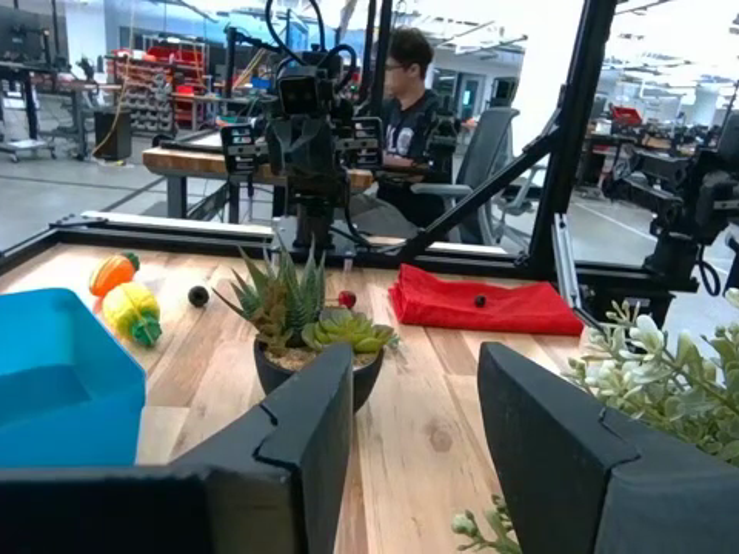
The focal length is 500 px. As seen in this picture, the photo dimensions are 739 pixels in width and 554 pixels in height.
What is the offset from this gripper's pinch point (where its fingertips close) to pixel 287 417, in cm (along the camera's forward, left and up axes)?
(-3.9, 2.4, 0.0)

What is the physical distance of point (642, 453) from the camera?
6.0 centimetres

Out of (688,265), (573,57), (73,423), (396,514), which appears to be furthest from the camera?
(688,265)

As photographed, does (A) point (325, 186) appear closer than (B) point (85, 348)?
No

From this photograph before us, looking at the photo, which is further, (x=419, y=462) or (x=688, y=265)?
(x=688, y=265)

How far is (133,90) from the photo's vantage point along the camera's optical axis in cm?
439.4

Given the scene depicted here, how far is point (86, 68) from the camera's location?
4.423m

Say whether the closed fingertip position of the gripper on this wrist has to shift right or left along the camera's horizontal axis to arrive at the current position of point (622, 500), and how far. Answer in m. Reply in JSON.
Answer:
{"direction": "right", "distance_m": 0.017}

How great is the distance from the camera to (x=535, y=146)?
2.482 ft

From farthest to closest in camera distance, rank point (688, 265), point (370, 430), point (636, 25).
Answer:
1. point (636, 25)
2. point (688, 265)
3. point (370, 430)

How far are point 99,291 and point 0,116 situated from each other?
17.639 feet

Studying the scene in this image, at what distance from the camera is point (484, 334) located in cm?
61.0

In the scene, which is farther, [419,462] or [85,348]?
[85,348]

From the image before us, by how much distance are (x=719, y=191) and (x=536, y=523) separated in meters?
0.827

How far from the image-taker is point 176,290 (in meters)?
0.626

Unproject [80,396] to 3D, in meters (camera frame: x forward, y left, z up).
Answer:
(0.399, 0.230, -0.095)

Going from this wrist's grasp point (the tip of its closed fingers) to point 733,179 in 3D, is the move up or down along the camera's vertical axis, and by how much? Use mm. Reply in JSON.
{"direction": "up", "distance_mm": 163}

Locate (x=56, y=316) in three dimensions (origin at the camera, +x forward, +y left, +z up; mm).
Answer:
(421, 263, -33)

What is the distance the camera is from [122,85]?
4.378 meters

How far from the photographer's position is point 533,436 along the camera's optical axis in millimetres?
78

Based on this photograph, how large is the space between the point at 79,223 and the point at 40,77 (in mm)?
4877

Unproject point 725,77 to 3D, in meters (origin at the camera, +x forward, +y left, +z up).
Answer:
(3.688, -2.692, 1.506)

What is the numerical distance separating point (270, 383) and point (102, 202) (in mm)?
4182

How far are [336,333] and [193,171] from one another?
167.7 cm

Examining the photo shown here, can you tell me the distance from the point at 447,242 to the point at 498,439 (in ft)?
2.812

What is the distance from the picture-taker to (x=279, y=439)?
0.210 ft

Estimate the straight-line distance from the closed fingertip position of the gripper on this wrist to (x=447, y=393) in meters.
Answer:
0.375
